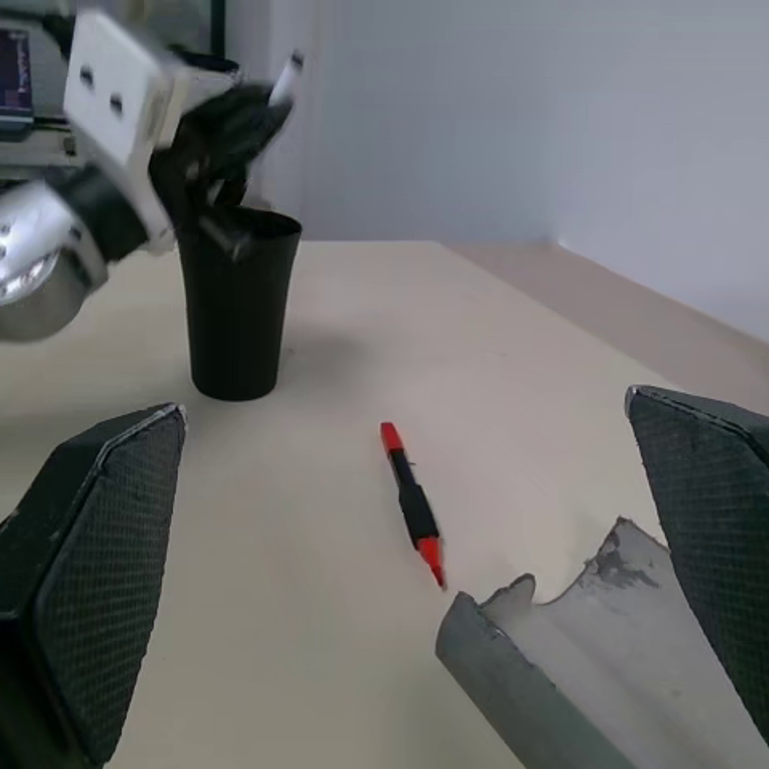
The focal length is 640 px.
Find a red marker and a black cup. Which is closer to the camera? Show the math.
Red marker: pixel (414, 505), depth ≈ 34.1 cm
Black cup: pixel (244, 356), depth ≈ 41.6 cm
Depths: 34.1 < 41.6
Closer to the camera: red marker
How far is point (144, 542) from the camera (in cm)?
8.1
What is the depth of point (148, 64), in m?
0.249
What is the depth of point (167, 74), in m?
0.253
